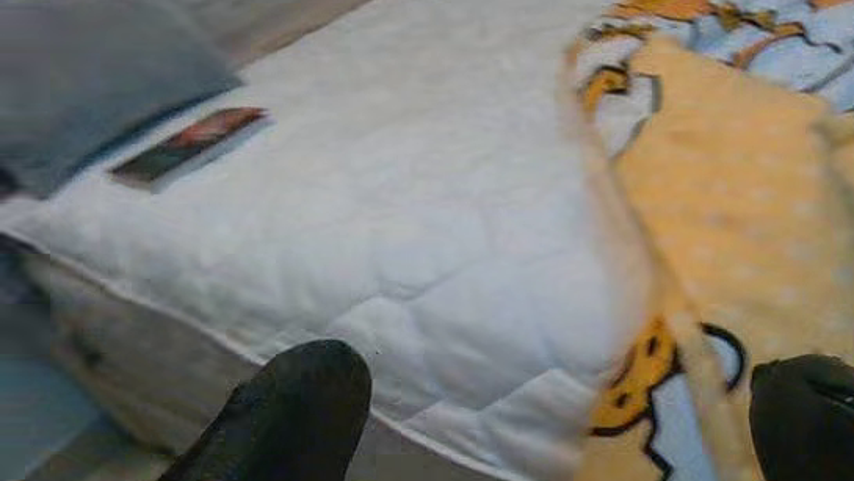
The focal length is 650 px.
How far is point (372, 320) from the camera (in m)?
0.562
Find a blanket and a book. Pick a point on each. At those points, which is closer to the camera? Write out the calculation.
Blanket: at (788, 116), depth ≈ 40.4 cm
Book: at (207, 140), depth ≈ 89.6 cm
Comparison: 40.4 < 89.6
Closer to the camera: blanket
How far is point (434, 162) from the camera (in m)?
0.684
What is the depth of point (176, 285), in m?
0.724
